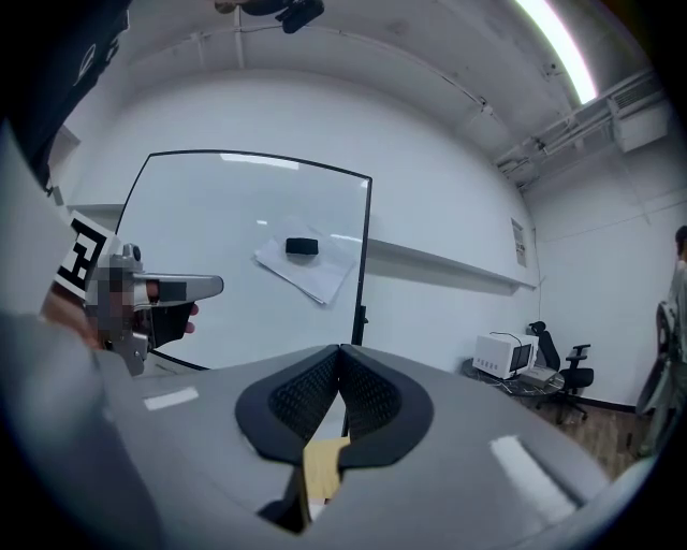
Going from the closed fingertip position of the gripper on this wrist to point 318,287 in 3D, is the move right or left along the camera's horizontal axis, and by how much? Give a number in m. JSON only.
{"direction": "left", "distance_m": 0.085}

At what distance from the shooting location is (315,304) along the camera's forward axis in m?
0.565

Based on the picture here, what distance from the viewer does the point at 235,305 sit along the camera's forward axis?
1.622 feet

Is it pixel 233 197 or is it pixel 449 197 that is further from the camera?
pixel 449 197

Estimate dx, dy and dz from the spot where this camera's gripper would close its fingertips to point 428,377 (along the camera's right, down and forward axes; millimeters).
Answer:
(48, -1, -41)

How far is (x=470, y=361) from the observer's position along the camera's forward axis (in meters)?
1.062

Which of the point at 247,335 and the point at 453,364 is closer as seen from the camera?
the point at 247,335

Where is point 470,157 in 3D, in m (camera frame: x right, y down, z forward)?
(1.441, -1.303, 1.337)

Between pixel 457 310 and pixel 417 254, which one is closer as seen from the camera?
pixel 417 254

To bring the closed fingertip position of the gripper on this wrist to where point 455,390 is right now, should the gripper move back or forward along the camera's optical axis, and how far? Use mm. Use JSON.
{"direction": "back", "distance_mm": 54}

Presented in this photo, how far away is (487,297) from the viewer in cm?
126.3

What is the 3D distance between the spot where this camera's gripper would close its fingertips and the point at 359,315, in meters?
0.511

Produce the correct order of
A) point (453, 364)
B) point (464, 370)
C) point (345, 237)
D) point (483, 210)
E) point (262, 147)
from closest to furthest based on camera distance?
1. point (345, 237)
2. point (262, 147)
3. point (464, 370)
4. point (453, 364)
5. point (483, 210)

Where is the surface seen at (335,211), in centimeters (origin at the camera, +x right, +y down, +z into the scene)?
(-3.5, -24.3, 62.7)

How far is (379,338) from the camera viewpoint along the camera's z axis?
3.027 ft

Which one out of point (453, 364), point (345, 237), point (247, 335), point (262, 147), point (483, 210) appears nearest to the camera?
point (247, 335)

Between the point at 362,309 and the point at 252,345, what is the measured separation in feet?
1.366

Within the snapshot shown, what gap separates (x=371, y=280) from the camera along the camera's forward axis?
950 millimetres

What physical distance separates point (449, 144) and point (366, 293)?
5.760 ft

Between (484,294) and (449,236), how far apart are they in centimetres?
79.9

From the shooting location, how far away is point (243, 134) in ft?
2.272

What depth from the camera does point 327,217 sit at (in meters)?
0.615

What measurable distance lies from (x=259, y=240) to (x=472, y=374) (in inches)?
59.18

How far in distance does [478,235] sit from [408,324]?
96.5cm

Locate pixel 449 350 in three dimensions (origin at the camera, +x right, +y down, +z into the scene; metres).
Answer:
(0.819, 0.616, 1.064)

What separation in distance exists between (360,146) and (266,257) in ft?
3.071

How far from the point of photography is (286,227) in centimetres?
56.9
